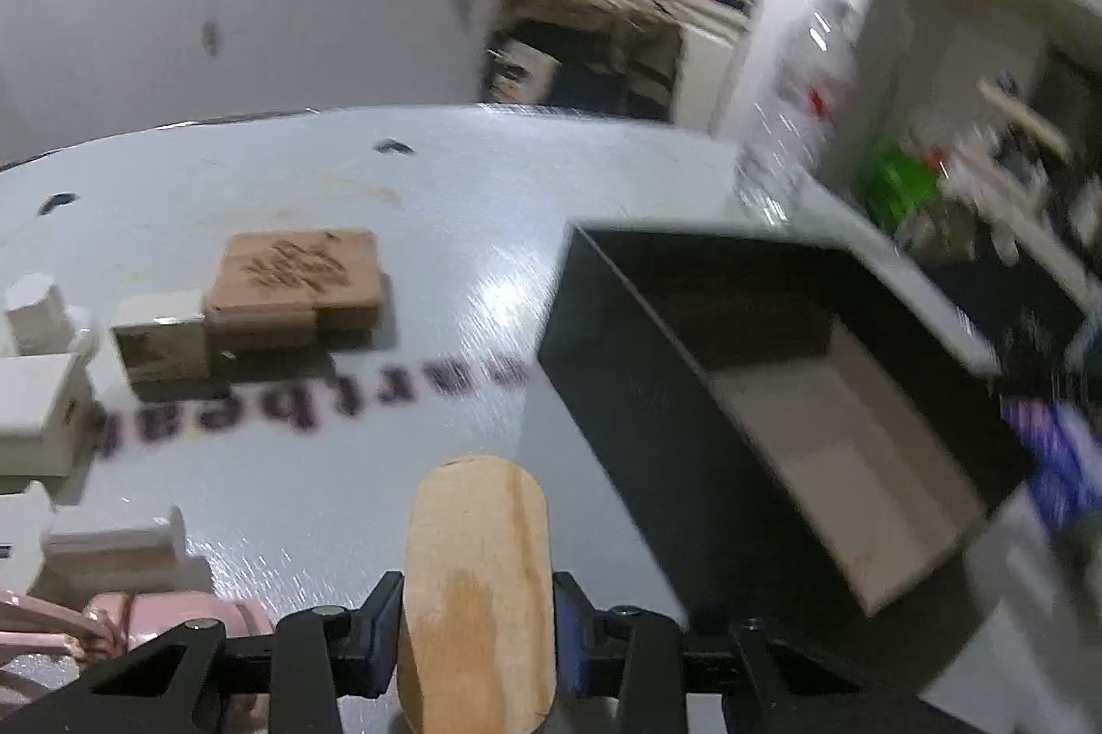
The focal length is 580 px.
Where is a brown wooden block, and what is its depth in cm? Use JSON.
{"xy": [477, 667], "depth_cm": 11.6}
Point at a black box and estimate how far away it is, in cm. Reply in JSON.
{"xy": [801, 457], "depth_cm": 24.7}
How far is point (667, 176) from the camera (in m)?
0.45
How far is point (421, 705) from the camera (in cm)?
11.3
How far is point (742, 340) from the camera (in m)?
0.30
